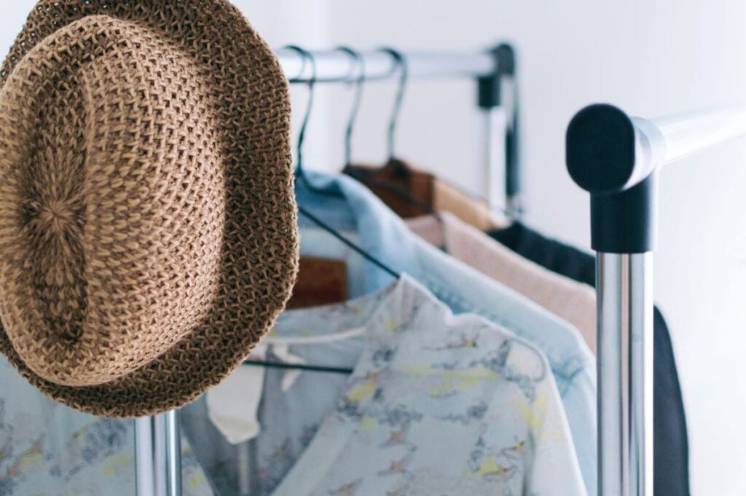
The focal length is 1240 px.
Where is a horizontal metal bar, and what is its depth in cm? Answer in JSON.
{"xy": [385, 65], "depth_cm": 105.1}
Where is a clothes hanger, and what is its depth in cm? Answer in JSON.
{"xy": [315, 218], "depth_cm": 95.7}
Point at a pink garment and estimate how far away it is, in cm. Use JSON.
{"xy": [513, 270], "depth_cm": 104.5}
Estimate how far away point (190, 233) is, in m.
0.693
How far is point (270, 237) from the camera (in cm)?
73.1
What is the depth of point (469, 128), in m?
1.540
